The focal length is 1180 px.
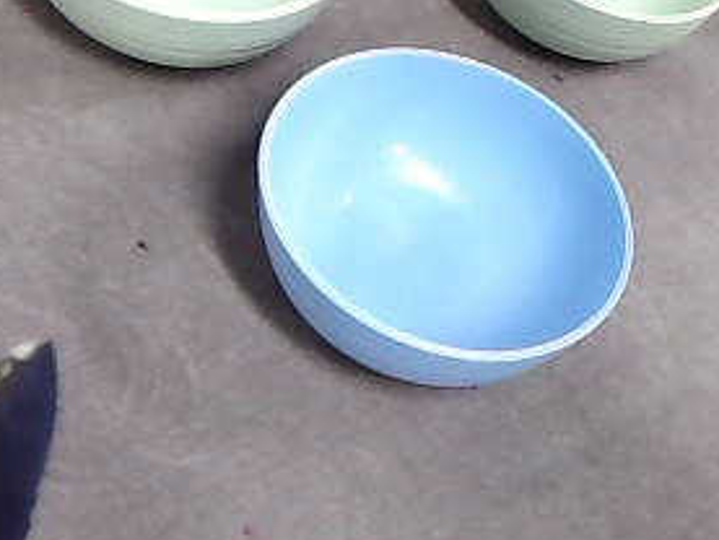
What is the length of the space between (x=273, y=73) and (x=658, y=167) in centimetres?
18.0

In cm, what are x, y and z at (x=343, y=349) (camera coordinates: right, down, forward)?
(-0.5, 2.6, 40.4)

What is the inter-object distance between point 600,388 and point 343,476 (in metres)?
0.111

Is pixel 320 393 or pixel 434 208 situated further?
pixel 434 208

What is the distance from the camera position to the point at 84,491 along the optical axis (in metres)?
0.100

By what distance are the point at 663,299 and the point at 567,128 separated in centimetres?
8.9

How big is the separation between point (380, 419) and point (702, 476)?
0.124 meters

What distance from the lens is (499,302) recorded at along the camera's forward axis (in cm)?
44.0

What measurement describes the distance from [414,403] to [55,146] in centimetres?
16.6

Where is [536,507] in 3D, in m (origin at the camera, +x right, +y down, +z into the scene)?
(0.061, 0.082, 0.416)

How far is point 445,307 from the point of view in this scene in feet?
1.451

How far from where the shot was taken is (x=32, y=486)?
101mm

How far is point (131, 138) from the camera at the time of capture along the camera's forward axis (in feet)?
1.527

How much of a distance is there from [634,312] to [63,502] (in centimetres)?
40.4

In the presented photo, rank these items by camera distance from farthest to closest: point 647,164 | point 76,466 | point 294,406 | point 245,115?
1. point 647,164
2. point 245,115
3. point 294,406
4. point 76,466

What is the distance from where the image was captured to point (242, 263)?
444mm

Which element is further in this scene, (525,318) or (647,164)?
(647,164)

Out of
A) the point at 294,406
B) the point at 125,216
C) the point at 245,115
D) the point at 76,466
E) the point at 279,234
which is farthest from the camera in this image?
the point at 245,115

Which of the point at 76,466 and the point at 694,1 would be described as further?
the point at 694,1

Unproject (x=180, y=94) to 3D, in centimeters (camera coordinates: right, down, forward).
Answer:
(-7.3, -7.2, 48.5)

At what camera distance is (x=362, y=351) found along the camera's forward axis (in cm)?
39.5

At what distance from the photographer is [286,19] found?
45.7cm

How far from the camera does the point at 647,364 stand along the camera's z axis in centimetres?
46.5
